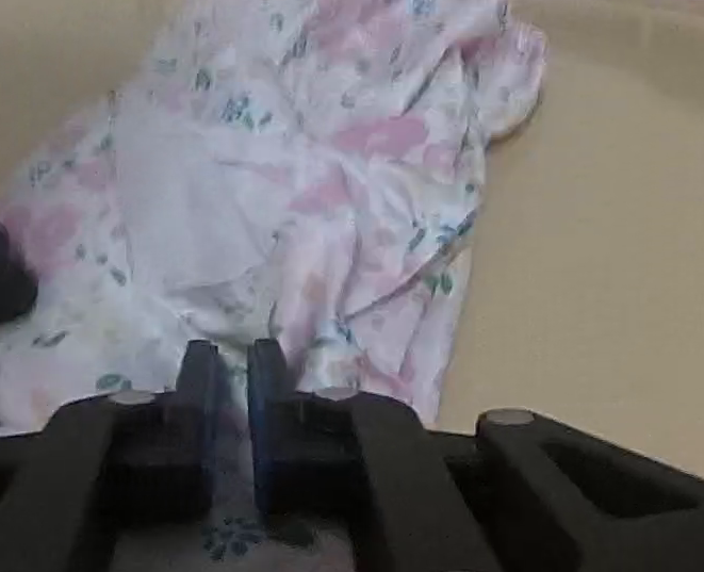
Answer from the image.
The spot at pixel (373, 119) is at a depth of 19.9 cm.
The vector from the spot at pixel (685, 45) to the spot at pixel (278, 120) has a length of 29.0 cm.
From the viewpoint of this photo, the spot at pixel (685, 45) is 38.6 cm away.
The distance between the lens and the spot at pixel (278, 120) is 19.0 cm.
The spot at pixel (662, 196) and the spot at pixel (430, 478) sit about 20.4 cm from each other.
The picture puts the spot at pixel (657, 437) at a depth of 17.1 cm.
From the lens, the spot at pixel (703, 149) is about 28.6 cm away.
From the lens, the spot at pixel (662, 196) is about 25.6 cm away.
